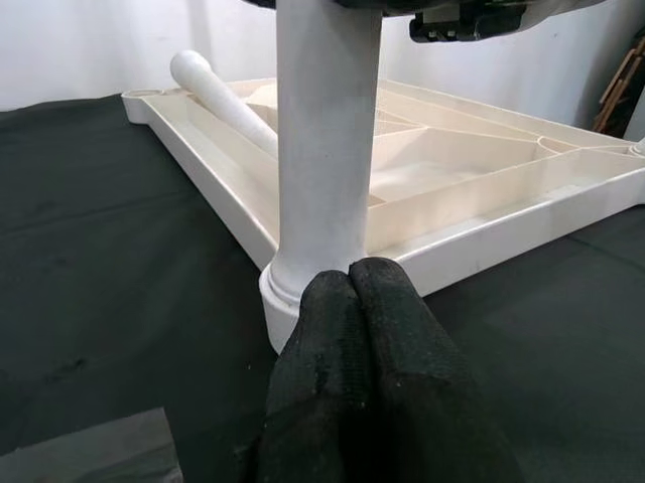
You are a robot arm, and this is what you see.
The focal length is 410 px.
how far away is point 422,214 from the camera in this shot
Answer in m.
0.242 m
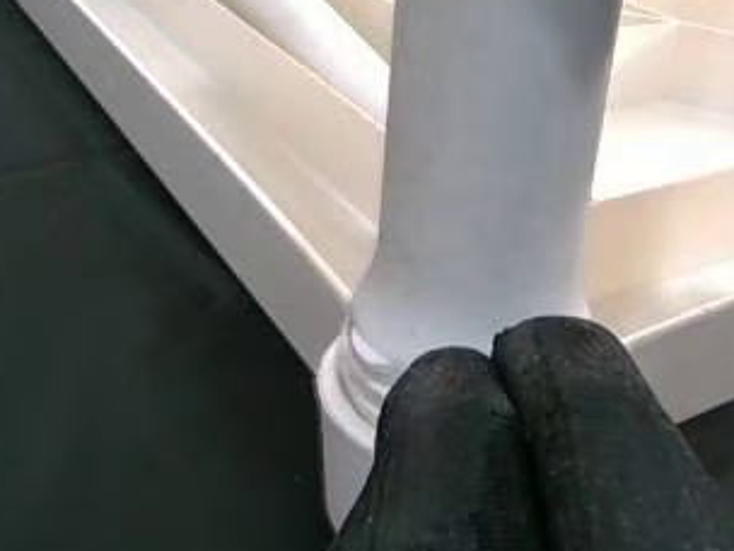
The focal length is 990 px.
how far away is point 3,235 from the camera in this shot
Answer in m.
0.270 m
